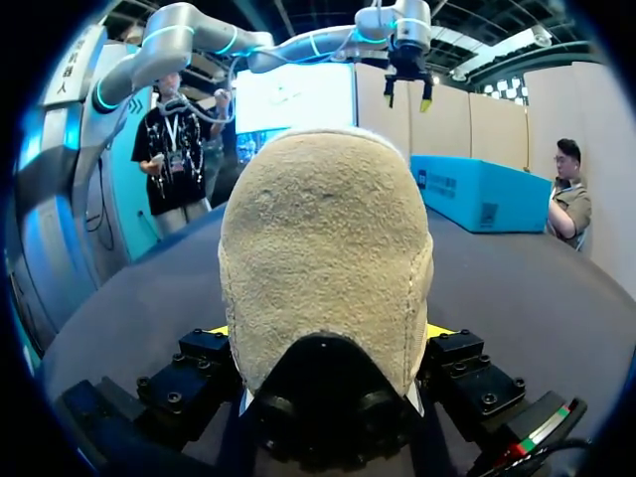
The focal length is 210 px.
**Question:** The spot at <409, 73> or the spot at <427, 259>, which one's closer?
[a] the spot at <427, 259> [b] the spot at <409, 73>
**Answer:** a

**Question:** Report the depth value at the shoe @ <324, 248>.
[a] 6 cm [b] 3 cm
**Answer:** a

**Question:** Please tell me the depth of the spot at <169, 205> as seen from the camera.
[a] 37 cm [b] 57 cm [c] 88 cm [d] 24 cm
**Answer:** c

**Question:** Check: the spot at <227, 138> nearer than 300 cm to camera?
[a] Yes [b] No
**Answer:** a

**Question:** the depth at the spot at <216, 274>?
[a] 5 cm [b] 11 cm [c] 23 cm
**Answer:** c

**Question:** Range to the spot at <289, 214>?
[a] 11 cm [b] 6 cm [c] 2 cm [d] 3 cm
**Answer:** b

**Question:** Is the spot at <246, 162> less than 500 cm out from the lens?
[a] Yes [b] No
**Answer:** a

